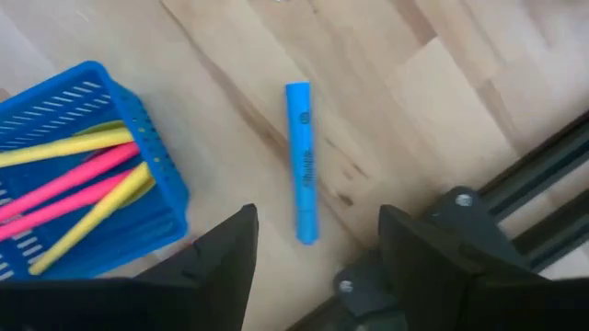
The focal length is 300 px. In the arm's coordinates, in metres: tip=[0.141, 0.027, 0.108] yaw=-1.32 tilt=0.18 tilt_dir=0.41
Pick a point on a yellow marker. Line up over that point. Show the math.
Yellow marker: pixel (140, 176)
Spot straight below the gripper: (310, 166)
Offset right in the image ≈ -0.114 m
Offset up in the image ≈ -0.005 m
Image right, in the arm's axes = (cos(yaw), sin(yaw)) = (cos(-1.32), sin(-1.32)) = (0.248, -0.969)
Image up, in the arm's axes = (-sin(yaw), cos(yaw)) = (0.969, 0.248)
Move = offset right × image right + offset up × image up = -0.114 × (0.248, -0.969) + (-0.005) × (0.969, 0.248) = (-0.033, 0.109) m
New position = tip + move = (0.141, 0.027) + (-0.033, 0.109) = (0.108, 0.136) m
Length of the move = √((-0.033)² + 0.109²) = 0.114 m
Lined up already (within 0.02 m)? 0.114 ≥ 0.02, so no
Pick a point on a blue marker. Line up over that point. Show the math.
Blue marker: pixel (297, 88)
Spot straight below the gripper: (310, 166)
Offset right in the image ≈ -0.010 m
Offset up in the image ≈ 0.053 m
Image right, in the arm's axes = (cos(yaw), sin(yaw)) = (cos(-1.32), sin(-1.32)) = (0.248, -0.969)
Image up, in the arm's axes = (-sin(yaw), cos(yaw)) = (0.969, 0.248)
Move = offset right × image right + offset up × image up = -0.010 × (0.248, -0.969) + 0.053 × (0.969, 0.248) = (0.049, 0.023) m
New position = tip + move = (0.141, 0.027) + (0.049, 0.023) = (0.190, 0.050) m
Length of the move = √(0.049² + 0.023²) = 0.054 m
Lined up already (within 0.02 m)? 0.054 ≥ 0.02, so no
